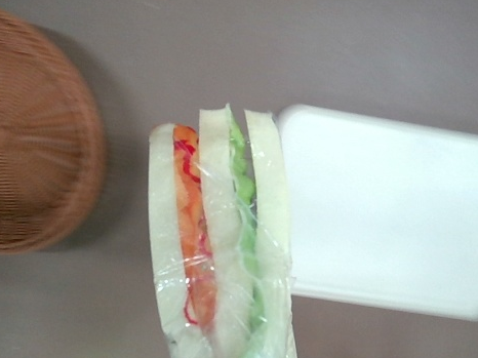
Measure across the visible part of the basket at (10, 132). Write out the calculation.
Real span ≈ 27.3 cm
Edge pixels: (23, 21), (23, 251)
Span in the image = 251 - 21 = 230 px
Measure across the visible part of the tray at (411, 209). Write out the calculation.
Real span ≈ 27.1 cm
Edge pixels: (387, 307), (418, 125)
Span in the image = √((418 - 387)² + (307 - 125)²) = 185 px
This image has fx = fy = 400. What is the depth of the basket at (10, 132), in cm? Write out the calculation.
Distance from the camera = focal length × real span / span in the image = 400 × 27.3 / 230 = 47.5 cm
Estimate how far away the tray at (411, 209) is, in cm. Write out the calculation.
Distance from the camera = focal length × real span / span in the image = 400 × 27.1 / 185 = 58.6 cm
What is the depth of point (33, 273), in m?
0.581
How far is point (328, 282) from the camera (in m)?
0.595
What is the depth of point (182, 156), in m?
0.136
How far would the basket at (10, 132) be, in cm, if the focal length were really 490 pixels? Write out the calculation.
Distance from the camera = focal length × real span / span in the image = 490 × 27.3 / 230 = 58.2 cm
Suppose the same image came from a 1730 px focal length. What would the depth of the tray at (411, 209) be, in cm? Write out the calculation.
Distance from the camera = focal length × real span / span in the image = 1730 × 27.1 / 185 = 253.4 cm
